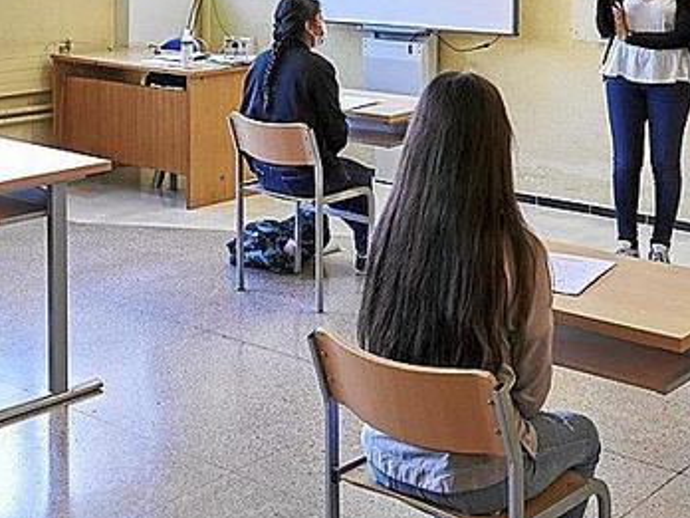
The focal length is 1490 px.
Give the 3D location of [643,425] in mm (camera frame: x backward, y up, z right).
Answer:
(-4313, -483, 863)

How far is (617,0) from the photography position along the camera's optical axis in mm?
5978

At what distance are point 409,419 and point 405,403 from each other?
4cm

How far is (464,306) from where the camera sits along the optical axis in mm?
2532

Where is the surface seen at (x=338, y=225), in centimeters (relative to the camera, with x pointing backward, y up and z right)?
(-701, 16, -3)

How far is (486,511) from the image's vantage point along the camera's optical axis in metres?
2.62

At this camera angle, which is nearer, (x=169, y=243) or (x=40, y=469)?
(x=40, y=469)

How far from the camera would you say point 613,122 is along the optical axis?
20.0ft

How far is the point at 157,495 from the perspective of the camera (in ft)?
12.3

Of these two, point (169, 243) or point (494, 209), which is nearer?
point (494, 209)

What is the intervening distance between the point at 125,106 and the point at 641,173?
8.81 ft

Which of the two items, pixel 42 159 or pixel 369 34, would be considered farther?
pixel 369 34

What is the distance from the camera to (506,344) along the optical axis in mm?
2569

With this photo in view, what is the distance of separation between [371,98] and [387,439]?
3.73 metres

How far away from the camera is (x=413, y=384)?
242 cm

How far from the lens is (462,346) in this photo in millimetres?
2549

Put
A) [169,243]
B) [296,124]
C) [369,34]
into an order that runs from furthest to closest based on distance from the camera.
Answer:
[369,34], [169,243], [296,124]

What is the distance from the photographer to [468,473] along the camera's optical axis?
8.51ft

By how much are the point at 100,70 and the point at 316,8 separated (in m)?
2.40

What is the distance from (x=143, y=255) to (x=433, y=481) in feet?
12.7

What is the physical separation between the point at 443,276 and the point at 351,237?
4.12 m

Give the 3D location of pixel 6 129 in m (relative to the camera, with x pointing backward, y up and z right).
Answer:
(-7.76, 0.67, -1.77)

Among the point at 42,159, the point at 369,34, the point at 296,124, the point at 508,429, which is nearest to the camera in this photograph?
the point at 508,429
